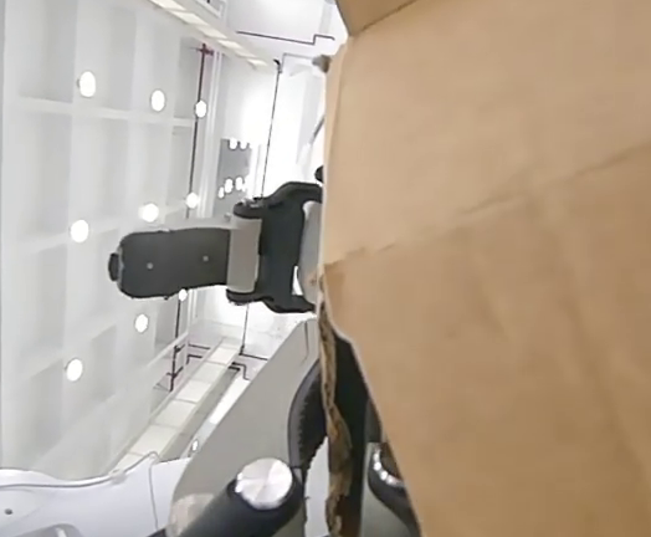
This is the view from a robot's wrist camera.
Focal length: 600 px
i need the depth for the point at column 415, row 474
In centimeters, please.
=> The camera is 6.3 centimeters from the point at column 415, row 474.
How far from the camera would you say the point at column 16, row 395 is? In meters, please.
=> Around 4.892 meters.
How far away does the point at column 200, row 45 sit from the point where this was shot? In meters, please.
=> The depth is 7.138 meters.
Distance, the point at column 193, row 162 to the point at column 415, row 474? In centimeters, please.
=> ~750.0 centimeters
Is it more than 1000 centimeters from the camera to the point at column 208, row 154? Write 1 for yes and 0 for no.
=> 0
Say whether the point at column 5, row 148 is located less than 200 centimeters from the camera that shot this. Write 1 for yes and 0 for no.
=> 0
